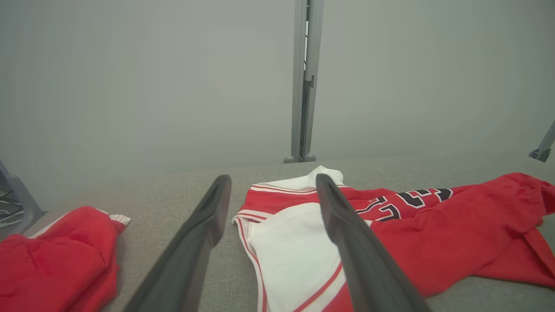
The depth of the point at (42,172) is 68.3 cm.
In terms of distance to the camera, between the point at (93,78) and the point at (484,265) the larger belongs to the point at (93,78).
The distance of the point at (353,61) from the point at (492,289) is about 60.8 cm.
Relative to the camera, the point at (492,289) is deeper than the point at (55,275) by 3.3 cm.
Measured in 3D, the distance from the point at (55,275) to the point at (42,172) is 80.0 cm.
